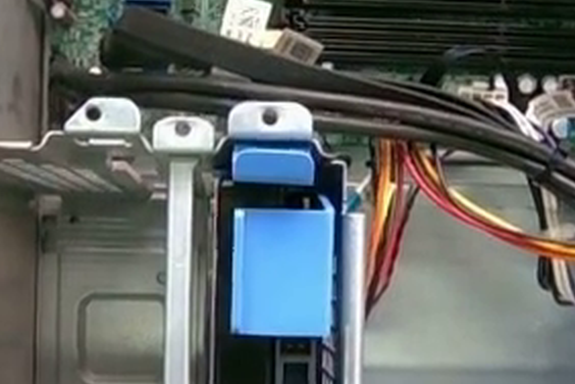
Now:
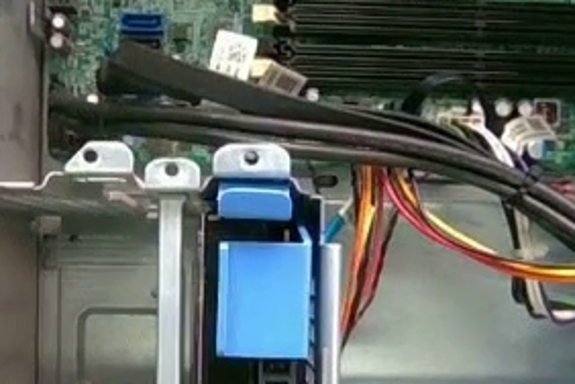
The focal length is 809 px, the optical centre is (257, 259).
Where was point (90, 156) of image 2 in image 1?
[93, 113]
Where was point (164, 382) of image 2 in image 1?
[172, 363]
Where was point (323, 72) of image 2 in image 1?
[337, 46]
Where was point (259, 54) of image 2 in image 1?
[271, 25]
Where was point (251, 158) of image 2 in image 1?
[270, 117]
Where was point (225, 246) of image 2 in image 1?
[240, 213]
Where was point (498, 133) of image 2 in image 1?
[522, 110]
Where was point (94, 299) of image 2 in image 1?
[96, 284]
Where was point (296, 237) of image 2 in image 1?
[317, 205]
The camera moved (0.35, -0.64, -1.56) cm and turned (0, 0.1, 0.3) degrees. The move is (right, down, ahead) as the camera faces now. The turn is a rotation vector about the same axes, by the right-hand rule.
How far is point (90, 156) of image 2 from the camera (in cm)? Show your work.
In image 1: (93, 113)
Lens distortion: small
Corrected for the turn = (93, 113) rotated by (0, -0.1, -0.3) degrees = (91, 114)
Parallax in y = 114 - 156 = -42 px
Pixels from centre = 114 - 259 = -145 px
Depth = (focal length × move down - pixels from centre × move ahead) / parallax = (809 × (-0.64) - (-145) × (-1.56)) / (-42) = (-517.76 - 226.2) / (-42) = -743.96 / (-42) = 17.7 cm
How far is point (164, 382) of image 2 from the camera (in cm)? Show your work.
In image 1: (172, 363)
Lens distortion: small
Corrected for the turn = (172, 363) rotated by (0, -0.1, -0.3) degrees = (171, 363)
Parallax in y = 363 - 382 = -19 px
Pixels from centre = 363 - 259 = 104 px
Depth = (focal length × move down - pixels from centre × move ahead) / parallax = (809 × (-0.64) - 104 × (-1.56)) / (-19) = (-517.76 - (-162.24)) / (-19) = -355.52 / (-19) = 18.7 cm
